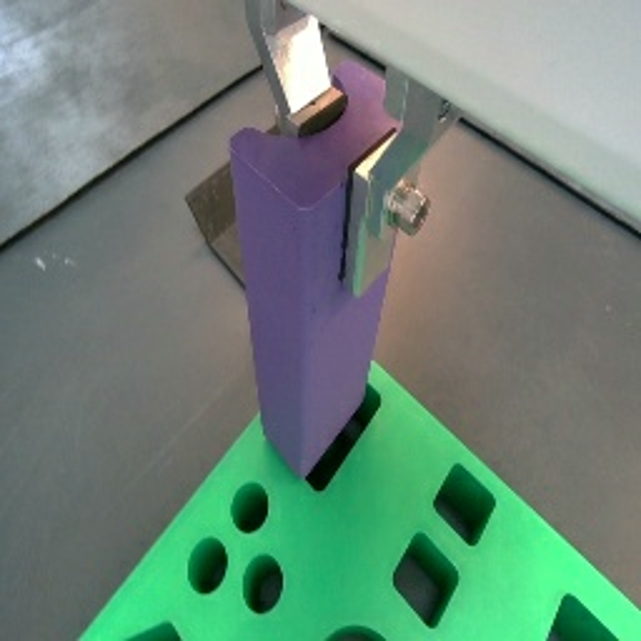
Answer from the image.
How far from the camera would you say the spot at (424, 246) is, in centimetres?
About 37.1 cm
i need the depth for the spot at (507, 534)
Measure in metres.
About 0.213 m
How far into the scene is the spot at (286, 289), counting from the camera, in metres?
About 0.138 m
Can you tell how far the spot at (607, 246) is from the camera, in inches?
About 14.1 in
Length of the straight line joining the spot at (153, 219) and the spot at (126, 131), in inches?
About 4.1 in
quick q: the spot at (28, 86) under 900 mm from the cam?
Yes
